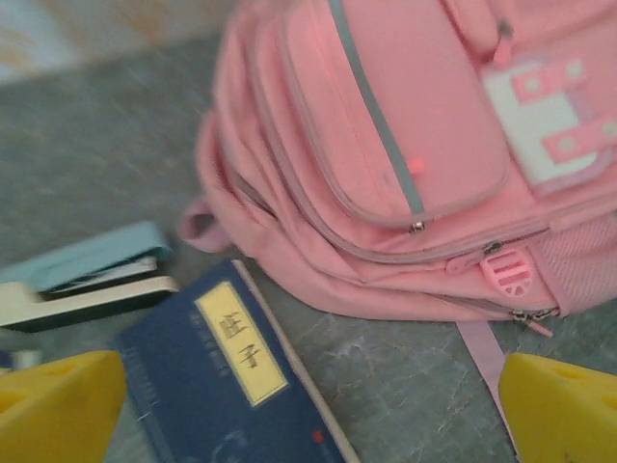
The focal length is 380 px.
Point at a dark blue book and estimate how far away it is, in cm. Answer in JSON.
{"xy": [224, 393], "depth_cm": 28.4}
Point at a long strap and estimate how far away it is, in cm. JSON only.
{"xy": [478, 337], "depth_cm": 31.3}
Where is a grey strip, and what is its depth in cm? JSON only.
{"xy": [401, 169], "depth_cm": 28.3}
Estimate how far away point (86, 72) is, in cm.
40.9
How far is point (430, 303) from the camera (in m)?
0.299
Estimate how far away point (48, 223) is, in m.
0.352
